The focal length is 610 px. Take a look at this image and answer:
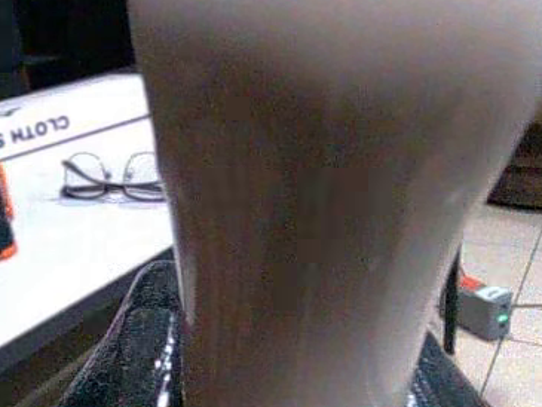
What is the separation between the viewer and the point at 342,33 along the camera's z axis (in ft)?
0.145

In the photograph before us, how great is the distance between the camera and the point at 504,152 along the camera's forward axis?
5.5cm

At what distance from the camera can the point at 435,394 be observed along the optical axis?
0.060 metres

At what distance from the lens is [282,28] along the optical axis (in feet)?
0.147

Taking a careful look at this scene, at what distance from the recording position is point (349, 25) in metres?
0.044

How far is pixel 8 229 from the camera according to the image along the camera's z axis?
487mm

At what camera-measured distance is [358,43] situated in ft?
0.145

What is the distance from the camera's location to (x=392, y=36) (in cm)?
4.4

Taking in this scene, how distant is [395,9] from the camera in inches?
1.72
